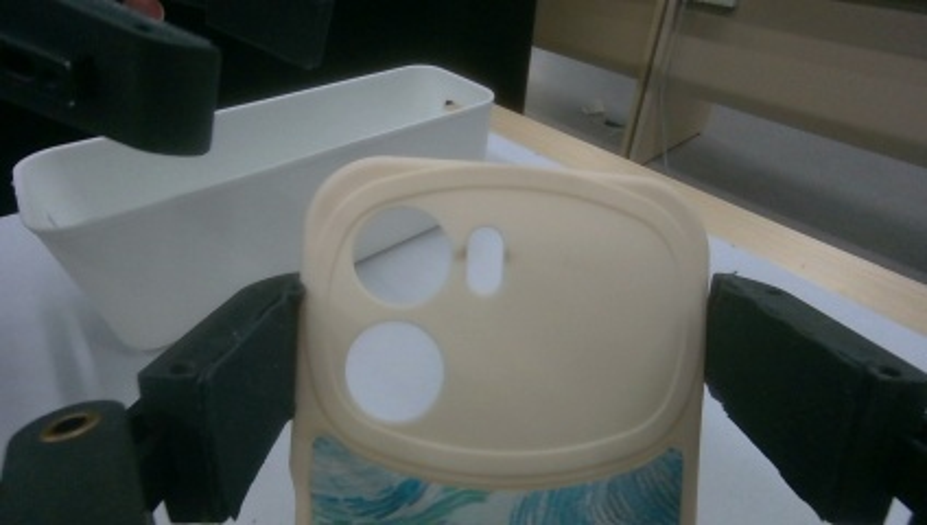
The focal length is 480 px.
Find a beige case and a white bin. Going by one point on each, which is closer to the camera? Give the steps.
Beige case: pixel (565, 399), depth ≈ 8.1 cm
White bin: pixel (165, 230), depth ≈ 23.6 cm
Compare the depths: 8.1 < 23.6
Closer to the camera: beige case
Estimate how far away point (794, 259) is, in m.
0.381
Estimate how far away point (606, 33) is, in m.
1.618
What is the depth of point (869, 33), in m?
1.153
